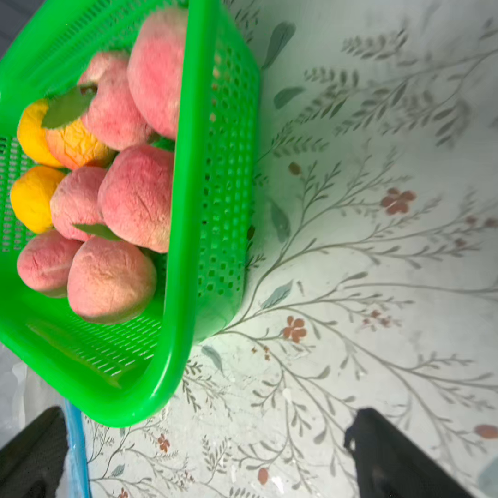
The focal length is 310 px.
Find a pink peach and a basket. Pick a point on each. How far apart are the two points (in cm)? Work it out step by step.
Pink peach: pixel (112, 282), depth ≈ 21.8 cm
Basket: pixel (115, 369), depth ≈ 19.4 cm
Difference in the image plane ≈ 4.9 cm
Depth difference = 21.8 - 19.4 = 2.4 cm
Straight-line distance = √(difference in the image plane² + depth difference²) = √(4.9² + 2.4²) = 5.5 cm
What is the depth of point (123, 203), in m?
0.193
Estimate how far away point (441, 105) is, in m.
0.152
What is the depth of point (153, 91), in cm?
18.4
